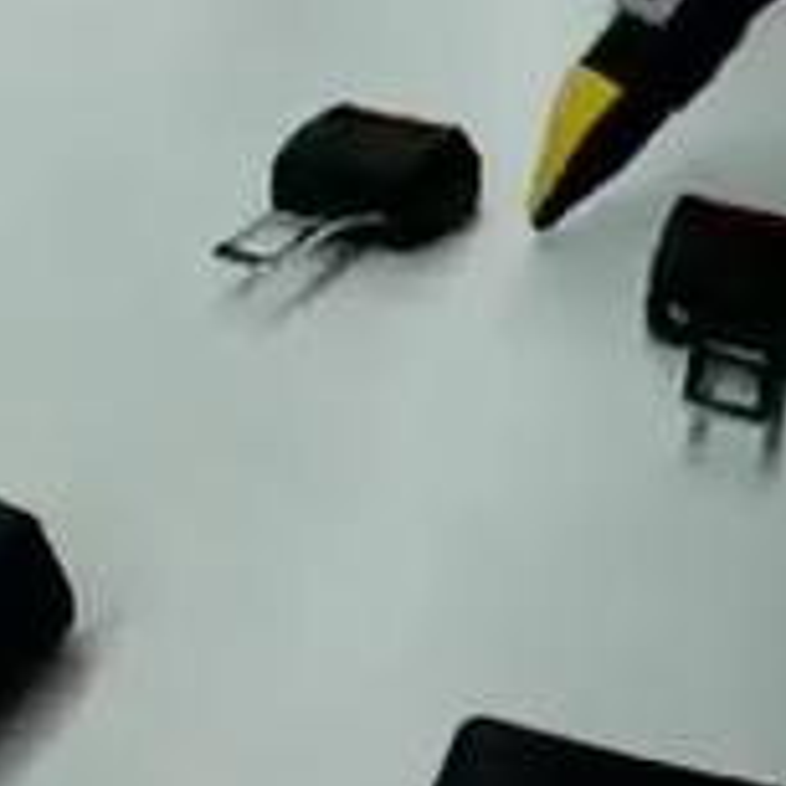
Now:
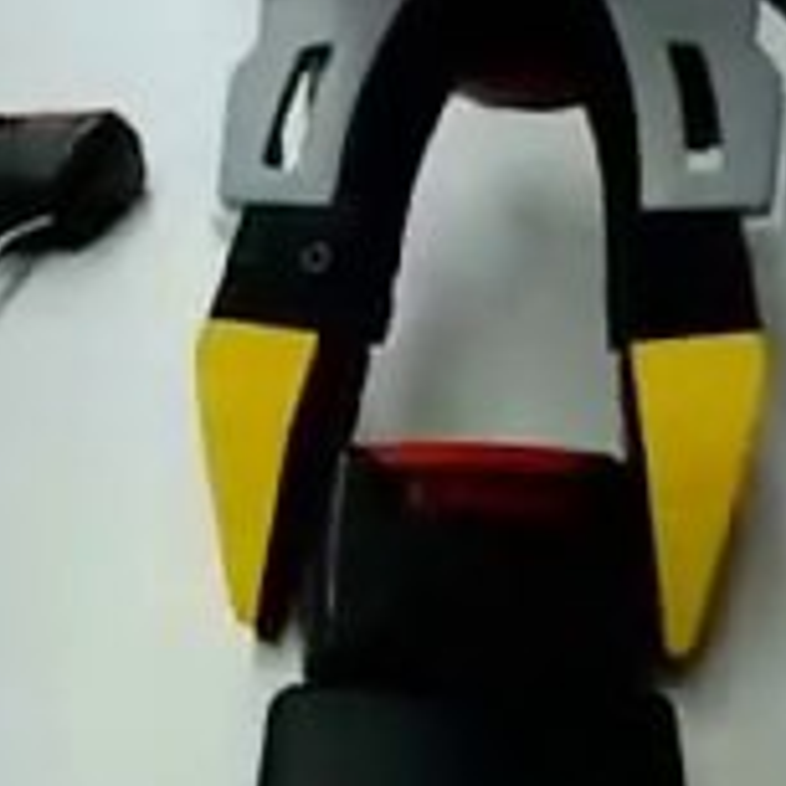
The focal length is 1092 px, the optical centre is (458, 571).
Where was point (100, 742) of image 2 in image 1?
[323, 710]
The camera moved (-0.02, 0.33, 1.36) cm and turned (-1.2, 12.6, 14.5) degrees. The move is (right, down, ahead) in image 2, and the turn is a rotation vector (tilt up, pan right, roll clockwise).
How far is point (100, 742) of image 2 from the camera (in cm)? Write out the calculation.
Same point in image 1: (323, 710)
Lens distortion: too large to triangulate
Estimated depth ≈ 15.8 cm
